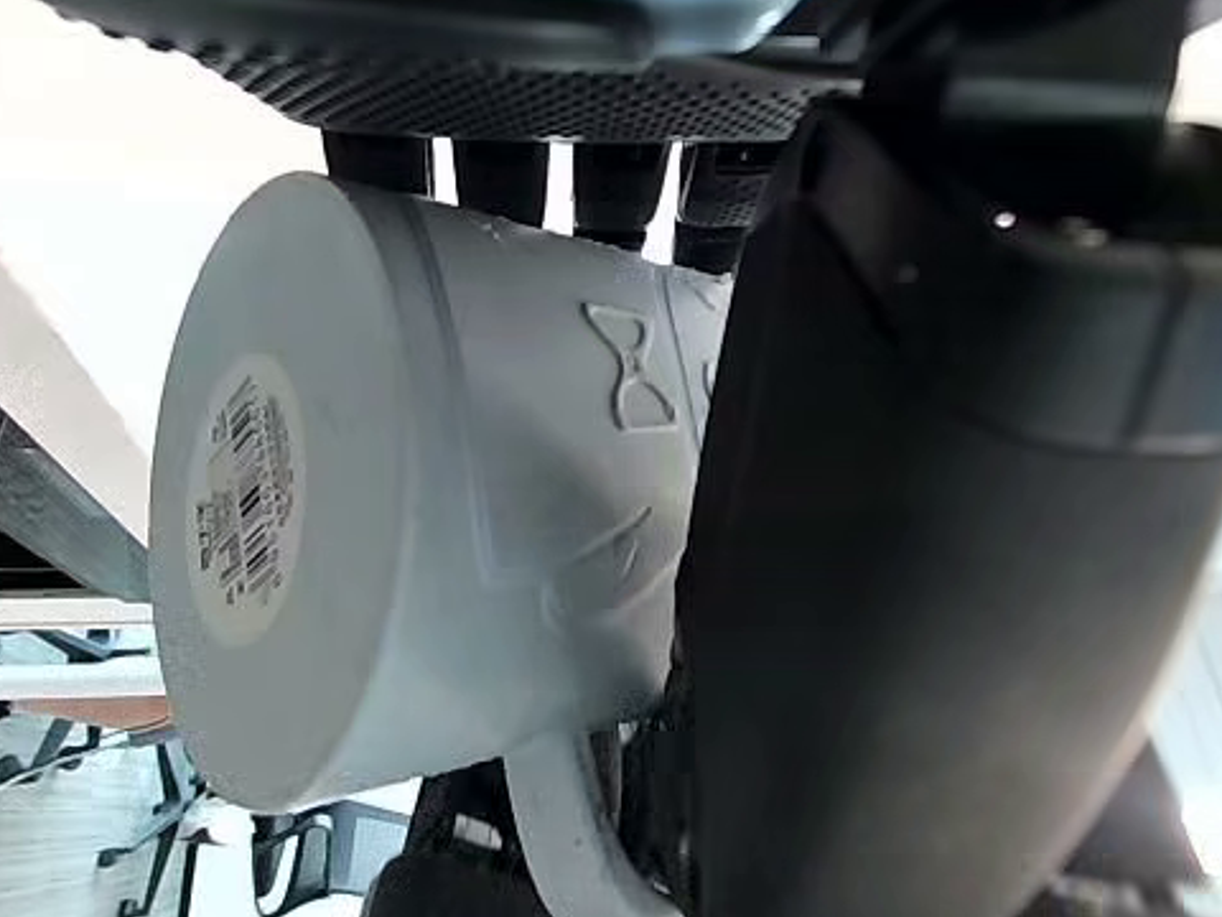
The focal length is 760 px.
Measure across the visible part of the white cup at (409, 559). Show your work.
Real size ≈ 6.2 cm
Edge pixels: (371, 787), (468, 212)
Size in pixels = √((468 − 371)² + (787 − 212)²) = 583 px
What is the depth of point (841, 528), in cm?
5.1
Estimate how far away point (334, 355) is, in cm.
8.0
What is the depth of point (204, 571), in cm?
9.5
